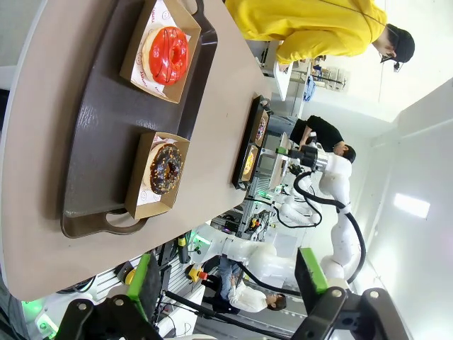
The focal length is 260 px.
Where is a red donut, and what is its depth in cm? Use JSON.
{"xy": [165, 46], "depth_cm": 33.0}
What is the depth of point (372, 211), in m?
4.032
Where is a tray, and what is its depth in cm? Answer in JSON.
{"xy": [117, 111], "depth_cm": 33.3}
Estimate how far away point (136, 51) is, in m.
0.289
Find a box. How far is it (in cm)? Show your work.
Location: (156, 208)
Edge pixels: (146, 217), (166, 133)
Size in pixels = √((166 - 146)² + (217 - 133)²) = 86 px
True size ≈ 15.1 cm
Distance from the camera = focal length · true size / size in pixels = 260 · 15.1 / 86 = 45.7 cm
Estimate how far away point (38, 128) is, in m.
0.223
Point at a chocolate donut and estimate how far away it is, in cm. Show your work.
Location: (164, 173)
Edge pixels: (157, 193), (171, 144)
Size in pixels = √((171 - 157)² + (193 - 144)²) = 51 px
True size ≈ 9.1 cm
Distance from the camera = focal length · true size / size in pixels = 260 · 9.1 / 51 = 46.4 cm
